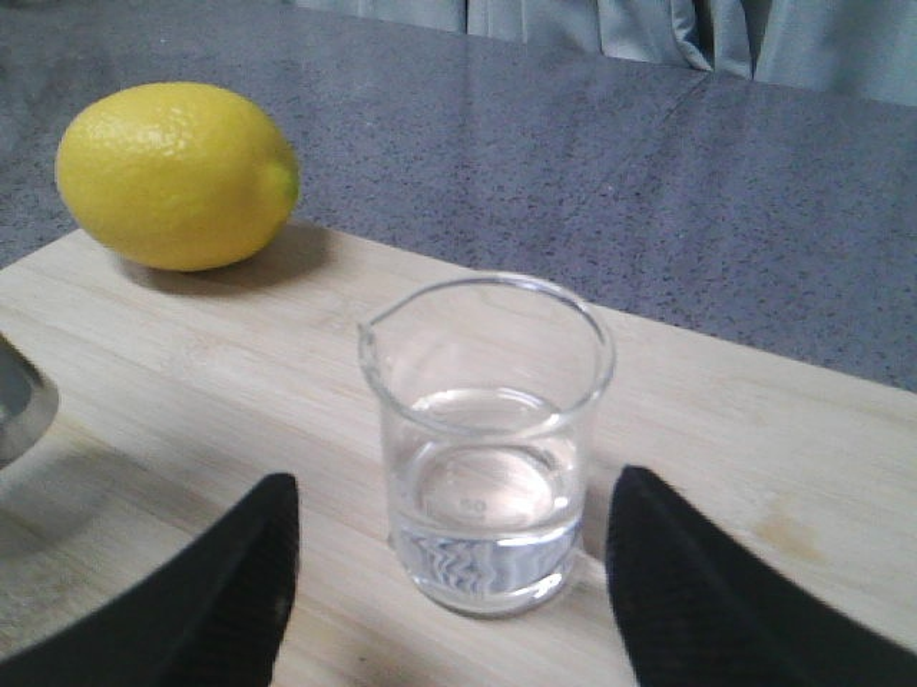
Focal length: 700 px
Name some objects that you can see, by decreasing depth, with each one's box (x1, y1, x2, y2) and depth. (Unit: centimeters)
yellow lemon: [56, 82, 299, 271]; 22.3 cm
shiny metal object: [0, 333, 59, 468]; 16.1 cm

